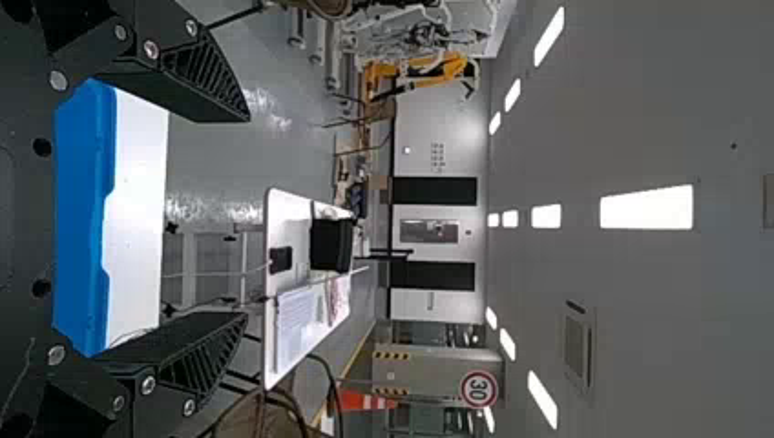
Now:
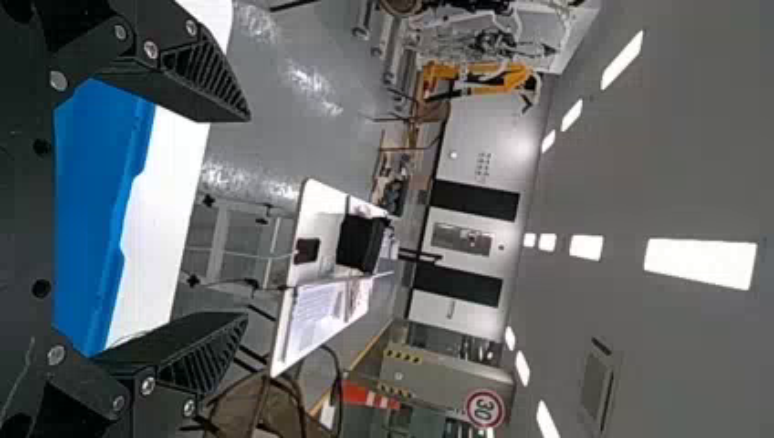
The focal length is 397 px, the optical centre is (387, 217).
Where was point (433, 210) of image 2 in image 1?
[397, 207]
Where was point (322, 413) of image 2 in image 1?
[321, 424]
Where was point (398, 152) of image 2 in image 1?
[353, 155]
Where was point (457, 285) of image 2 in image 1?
[432, 276]
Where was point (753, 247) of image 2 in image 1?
[689, 188]
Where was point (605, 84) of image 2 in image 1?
[538, 61]
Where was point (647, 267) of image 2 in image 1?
[603, 225]
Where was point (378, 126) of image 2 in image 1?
[329, 132]
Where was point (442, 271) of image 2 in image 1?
[415, 264]
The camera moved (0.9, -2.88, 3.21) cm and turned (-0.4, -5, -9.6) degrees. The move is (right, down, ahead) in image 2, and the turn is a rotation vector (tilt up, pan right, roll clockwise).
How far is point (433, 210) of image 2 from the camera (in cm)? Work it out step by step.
Match in image 1: (397, 207)
Lens distortion: small
Corrected for the turn = (397, 207) rotated by (0.4, 5, 9.6) degrees = (433, 209)
Disparity in y = 209 - 210 = -1 px, too small to triangulate
Depth ~ 920.4 cm
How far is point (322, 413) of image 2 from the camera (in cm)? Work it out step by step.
Match in image 1: (321, 424)
Lens distortion: small
Corrected for the turn = (321, 424) rotated by (0.4, 5, 9.6) degrees = (324, 407)
Disparity in y = 407 - 413 = -6 px, too small to triangulate
Depth ~ 442.5 cm
